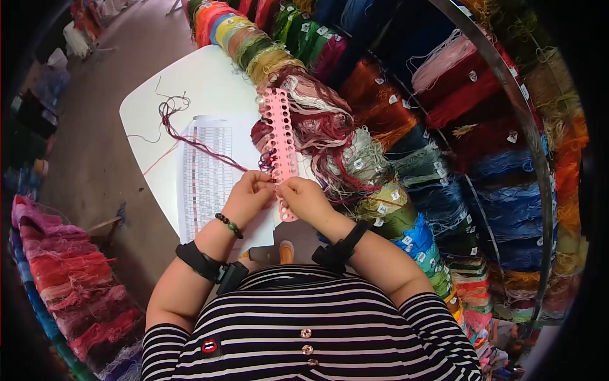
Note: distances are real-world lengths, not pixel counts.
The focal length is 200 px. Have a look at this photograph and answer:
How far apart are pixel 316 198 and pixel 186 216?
0.906 ft

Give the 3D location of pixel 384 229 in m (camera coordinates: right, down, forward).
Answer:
(0.194, 0.083, 0.402)

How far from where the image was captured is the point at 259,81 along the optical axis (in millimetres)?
407

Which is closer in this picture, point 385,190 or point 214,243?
point 214,243

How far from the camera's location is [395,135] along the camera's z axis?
17.63 inches

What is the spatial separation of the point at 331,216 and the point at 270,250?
3.558 feet

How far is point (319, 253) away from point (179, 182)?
33.1 cm

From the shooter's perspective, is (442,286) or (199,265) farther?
(442,286)

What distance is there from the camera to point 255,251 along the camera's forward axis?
4.227 ft

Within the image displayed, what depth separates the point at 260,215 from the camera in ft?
1.332

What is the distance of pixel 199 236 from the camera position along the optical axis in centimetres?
28.6

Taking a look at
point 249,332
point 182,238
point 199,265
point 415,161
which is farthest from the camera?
point 415,161

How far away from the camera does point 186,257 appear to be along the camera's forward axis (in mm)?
263

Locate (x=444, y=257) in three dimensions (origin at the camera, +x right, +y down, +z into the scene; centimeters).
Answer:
(50.0, 22.1, 50.0)

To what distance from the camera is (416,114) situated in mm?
386

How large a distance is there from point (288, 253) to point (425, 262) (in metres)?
0.976

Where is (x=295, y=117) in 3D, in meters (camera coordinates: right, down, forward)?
(-0.006, -0.163, 0.406)

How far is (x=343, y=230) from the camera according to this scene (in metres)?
0.326

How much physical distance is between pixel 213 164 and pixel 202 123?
10.6cm

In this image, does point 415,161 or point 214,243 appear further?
point 415,161

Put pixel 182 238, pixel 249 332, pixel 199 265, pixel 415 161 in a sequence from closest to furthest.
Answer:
pixel 249 332, pixel 199 265, pixel 182 238, pixel 415 161

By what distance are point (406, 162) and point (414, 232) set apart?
0.195 metres

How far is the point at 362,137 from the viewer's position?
39.5 cm
